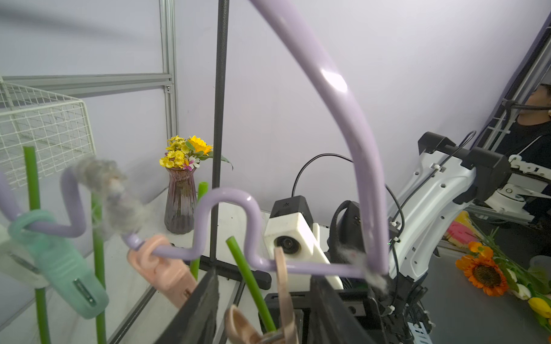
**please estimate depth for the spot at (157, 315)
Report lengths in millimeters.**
Approx. 424 mm

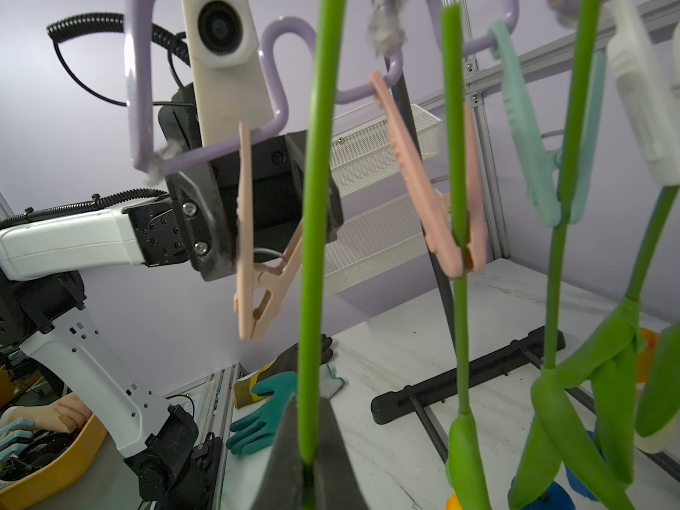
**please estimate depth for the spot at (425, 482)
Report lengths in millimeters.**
Approx. 392 mm

